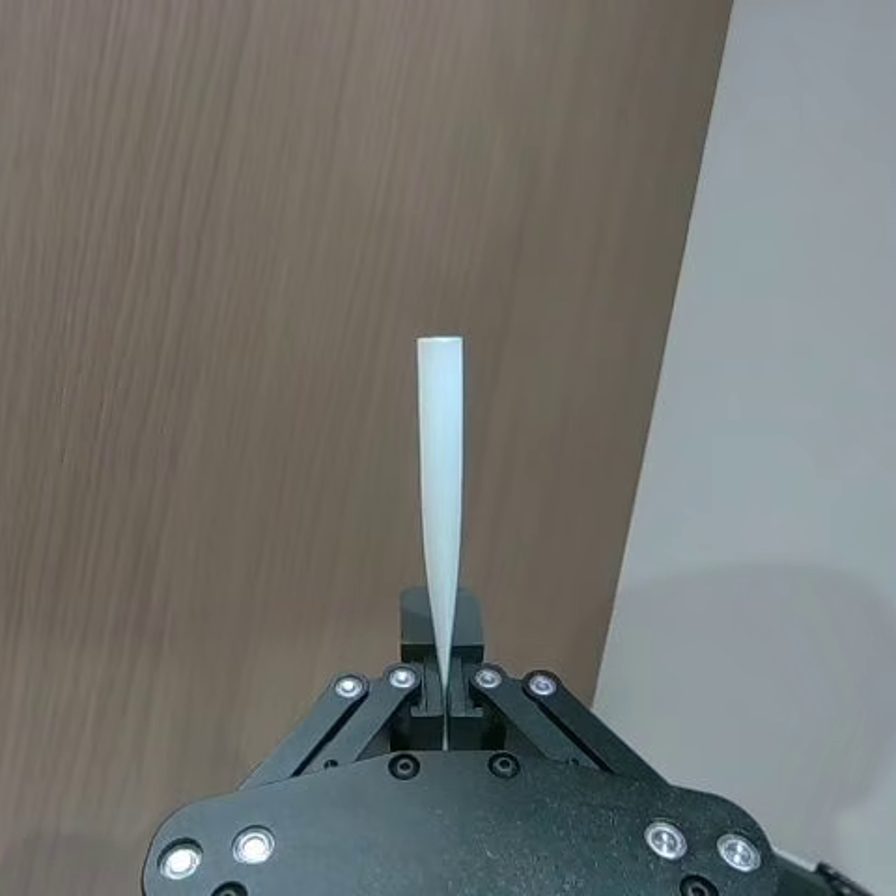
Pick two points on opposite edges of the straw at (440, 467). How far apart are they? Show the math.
Real size ≈ 7.2 cm
Endpoints: (440, 336), (440, 674)
Size in the image = 674 - 336 = 338 px
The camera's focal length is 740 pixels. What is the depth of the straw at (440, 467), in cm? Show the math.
Distance from the camera = focal length × real size / size in the image = 740 × 7.2 / 338 = 15.8 cm
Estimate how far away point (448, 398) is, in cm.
15.6
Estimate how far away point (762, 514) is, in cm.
64.5
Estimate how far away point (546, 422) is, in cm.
56.9
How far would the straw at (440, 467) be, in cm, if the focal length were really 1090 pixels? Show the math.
Distance from the camera = focal length × real size / size in the image = 1090 × 7.2 / 338 = 23.2 cm
